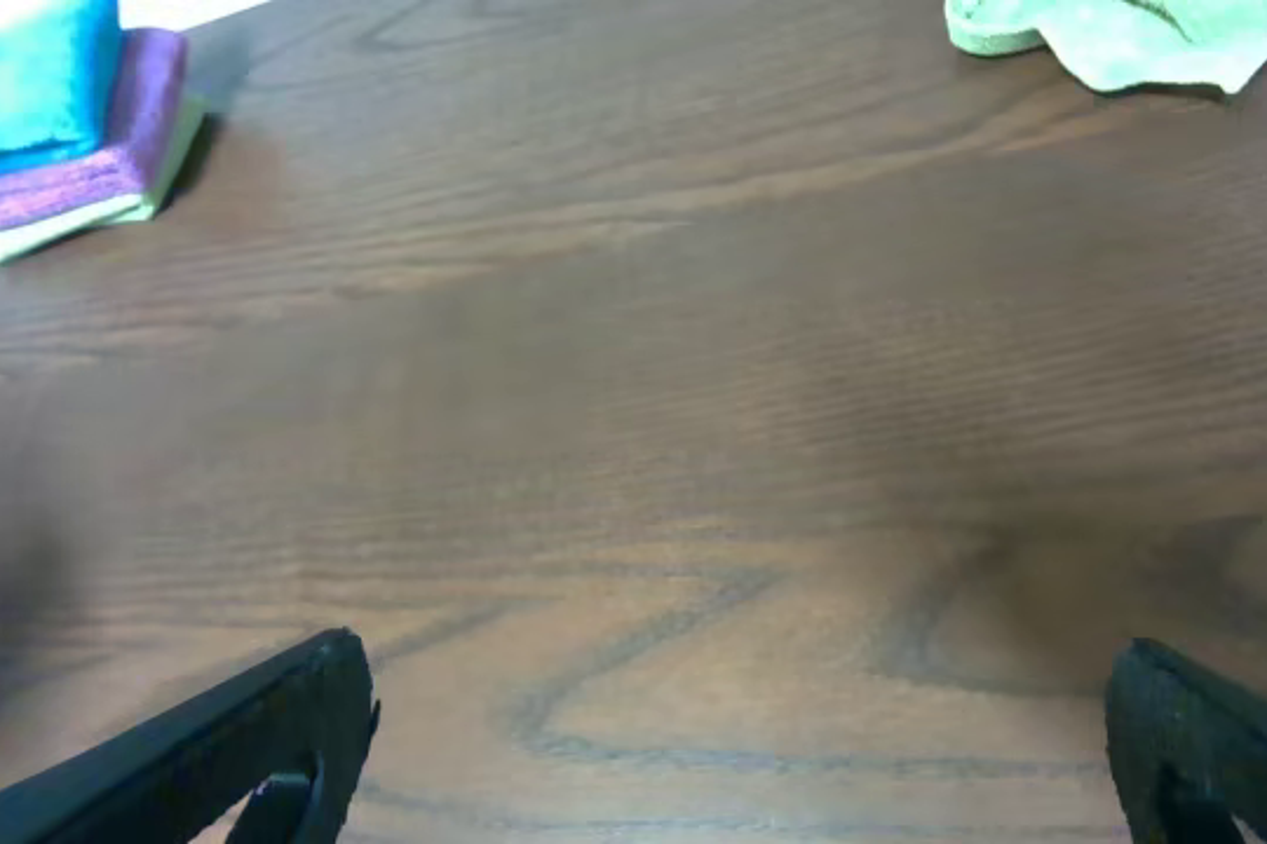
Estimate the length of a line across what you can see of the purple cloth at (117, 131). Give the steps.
Real size ≈ 14.3 cm
Edge pixels: (31, 222), (184, 63)
Size in the image = sqrt((184 - 31)^2 + (222 - 63)^2) = 221 px
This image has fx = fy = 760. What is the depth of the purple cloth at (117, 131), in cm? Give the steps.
Depth = focal length * real size / size in the image = 760 * 14.3 / 221 = 49.2 cm
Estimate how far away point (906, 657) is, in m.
0.253
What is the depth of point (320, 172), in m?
0.474
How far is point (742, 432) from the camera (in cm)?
30.8
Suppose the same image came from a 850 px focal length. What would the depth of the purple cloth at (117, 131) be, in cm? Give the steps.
Depth = focal length * real size / size in the image = 850 * 14.3 / 221 = 55.0 cm
